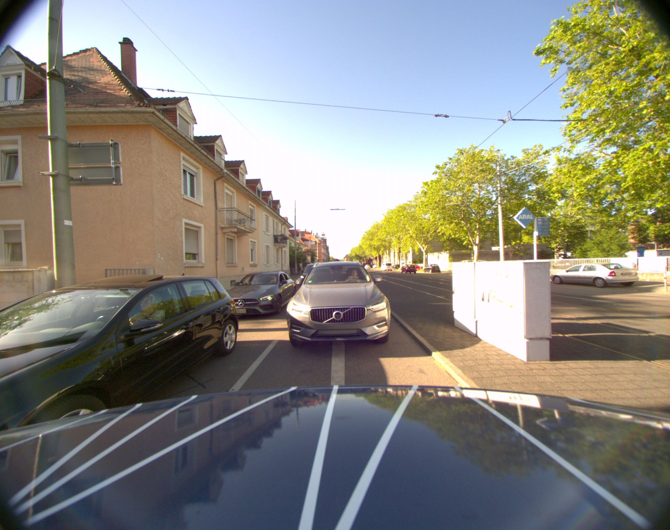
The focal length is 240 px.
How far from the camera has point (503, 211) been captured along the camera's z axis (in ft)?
90.6

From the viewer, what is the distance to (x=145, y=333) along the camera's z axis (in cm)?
293

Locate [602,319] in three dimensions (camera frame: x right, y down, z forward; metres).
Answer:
(6.67, 1.31, 5.90)

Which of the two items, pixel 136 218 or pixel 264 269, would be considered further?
pixel 264 269

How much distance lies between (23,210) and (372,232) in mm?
72437

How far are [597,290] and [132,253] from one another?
23.1 metres

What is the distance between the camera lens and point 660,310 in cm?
685

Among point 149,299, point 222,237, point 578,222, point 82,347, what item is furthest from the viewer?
point 578,222

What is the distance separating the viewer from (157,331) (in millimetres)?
3063

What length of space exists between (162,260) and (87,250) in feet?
8.44

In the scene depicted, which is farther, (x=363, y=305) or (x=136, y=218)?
(x=136, y=218)

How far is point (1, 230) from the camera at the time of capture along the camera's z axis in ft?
30.9

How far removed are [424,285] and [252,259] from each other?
1428 cm

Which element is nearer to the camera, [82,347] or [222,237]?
[82,347]

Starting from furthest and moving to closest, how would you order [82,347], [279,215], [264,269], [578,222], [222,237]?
1. [578,222]
2. [279,215]
3. [264,269]
4. [222,237]
5. [82,347]

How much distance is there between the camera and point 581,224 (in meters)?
41.1

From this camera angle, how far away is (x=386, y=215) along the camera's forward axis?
2392 inches

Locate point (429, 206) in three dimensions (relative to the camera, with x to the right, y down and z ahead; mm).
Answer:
(10718, -6961, 26960)

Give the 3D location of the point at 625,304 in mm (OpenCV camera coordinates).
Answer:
(9627, 1228, 7827)

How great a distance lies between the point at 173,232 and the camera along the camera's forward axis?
10462mm

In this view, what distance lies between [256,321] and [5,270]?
10.6 m

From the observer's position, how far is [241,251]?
1760cm

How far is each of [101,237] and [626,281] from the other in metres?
25.9
